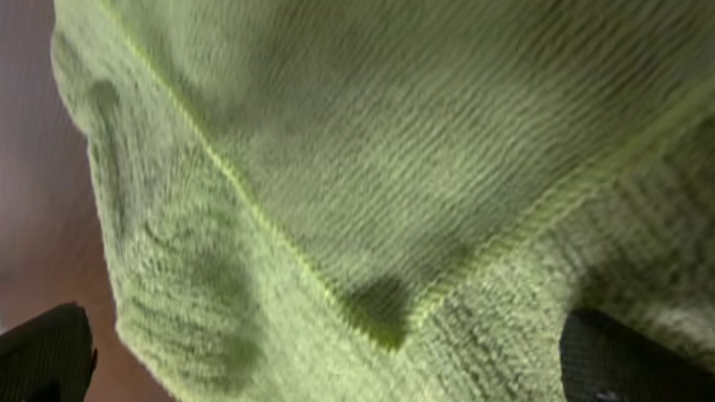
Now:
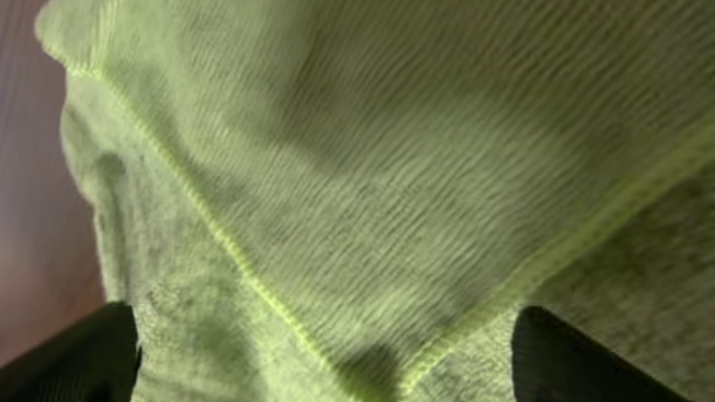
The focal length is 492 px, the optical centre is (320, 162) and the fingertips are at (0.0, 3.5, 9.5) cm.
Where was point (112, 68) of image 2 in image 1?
out of view
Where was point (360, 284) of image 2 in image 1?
[370, 211]
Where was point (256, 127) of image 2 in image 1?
[258, 38]
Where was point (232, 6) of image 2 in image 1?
out of view
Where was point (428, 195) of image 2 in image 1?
[449, 112]
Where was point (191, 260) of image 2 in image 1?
[188, 188]
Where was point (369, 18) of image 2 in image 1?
out of view
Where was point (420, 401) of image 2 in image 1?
[431, 334]
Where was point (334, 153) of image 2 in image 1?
[345, 63]
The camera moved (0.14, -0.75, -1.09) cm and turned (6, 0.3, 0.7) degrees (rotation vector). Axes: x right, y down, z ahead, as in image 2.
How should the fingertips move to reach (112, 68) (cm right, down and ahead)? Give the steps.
Same point in image 1: out of view, so can't triangulate
Depth ≈ 19.3 cm
Right of the camera = (x − centre x) × depth ÷ focal length = (112 − 320) × 19.3 ÷ 492 = -8.2 cm
Down from the camera = (y − centre y) × depth ÷ focal length = (68 − 162) × 19.3 ÷ 492 = -3.7 cm
Offset = (right, down, depth) − fingertips = (-8.2, -3.7, 19.3) − (0.0, 3.5, 9.5) = (-8.2, -7.2, 9.8) cm
Would the fingertips close on that exact spot? no
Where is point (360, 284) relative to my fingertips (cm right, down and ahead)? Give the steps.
Same point in image 1: (370, 211)
Lens distortion: small
With the camera's turn undone = (370, 211) rotated by (-6, -0.3, -0.7) degrees = (369, 263)
Parallax in y = 263 − 284 = -21 px
Pixels from centre = 263 − 162 = 101 px
Depth = (focal length × move down − pixels from centre × move ahead) ÷ parallax = (492 × (-0.75) − 101 × (-1.09)) ÷ (-21) = (-369 − (-110.09)) ÷ (-21) = -258.91 ÷ (-21) = 12.3 cm
Right of the camera = (x − centre x) × depth ÷ focal length = (360 − 320) × 12.3 ÷ 492 = 1.0 cm
Down from the camera = (y − centre y) × depth ÷ focal length = (284 − 162) × 12.3 ÷ 492 = 3.1 cm
Offset = (right, down, depth) − fingertips = (1.0, 3.1, 12.3) − (0.0, 3.5, 9.5) = (1.0, -0.4, 2.8) cm
Would the fingertips close on that exact spot? no
